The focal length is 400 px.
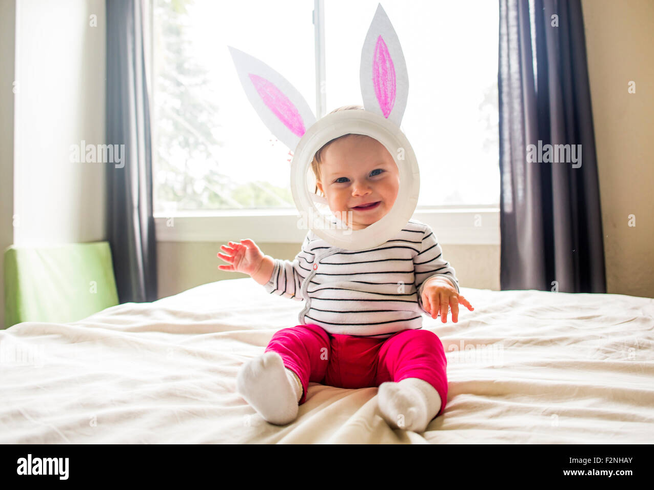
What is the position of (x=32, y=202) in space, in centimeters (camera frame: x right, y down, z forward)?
(-136, -19, 184)

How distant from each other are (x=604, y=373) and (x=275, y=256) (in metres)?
1.61

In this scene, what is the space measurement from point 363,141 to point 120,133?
6.45 feet

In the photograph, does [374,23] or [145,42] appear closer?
[374,23]

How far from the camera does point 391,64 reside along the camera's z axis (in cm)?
68

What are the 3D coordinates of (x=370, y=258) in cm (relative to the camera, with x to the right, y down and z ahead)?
(9, 3, 84)

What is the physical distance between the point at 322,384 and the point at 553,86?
1.50 metres

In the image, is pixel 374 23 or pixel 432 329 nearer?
pixel 374 23

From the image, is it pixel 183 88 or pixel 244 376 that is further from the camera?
pixel 183 88

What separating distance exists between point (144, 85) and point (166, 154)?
43 cm

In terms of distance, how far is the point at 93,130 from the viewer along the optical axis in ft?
7.15

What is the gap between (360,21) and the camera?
2.16 metres

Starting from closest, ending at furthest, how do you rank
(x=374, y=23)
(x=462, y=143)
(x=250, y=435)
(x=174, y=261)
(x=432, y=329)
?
1. (x=250, y=435)
2. (x=374, y=23)
3. (x=432, y=329)
4. (x=462, y=143)
5. (x=174, y=261)

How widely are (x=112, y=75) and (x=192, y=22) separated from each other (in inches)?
23.6

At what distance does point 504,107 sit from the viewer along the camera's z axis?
1.67 meters

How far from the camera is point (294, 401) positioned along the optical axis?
22.2 inches

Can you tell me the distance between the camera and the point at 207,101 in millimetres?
2494

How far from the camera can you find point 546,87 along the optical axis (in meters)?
1.61

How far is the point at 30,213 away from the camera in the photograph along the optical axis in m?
1.83

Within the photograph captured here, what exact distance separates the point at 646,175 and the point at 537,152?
429mm

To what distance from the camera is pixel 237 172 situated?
2462 millimetres

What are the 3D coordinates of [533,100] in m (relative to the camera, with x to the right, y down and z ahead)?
(0.82, -0.57, 1.60)

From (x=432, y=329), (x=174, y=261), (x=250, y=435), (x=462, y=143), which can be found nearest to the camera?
(x=250, y=435)
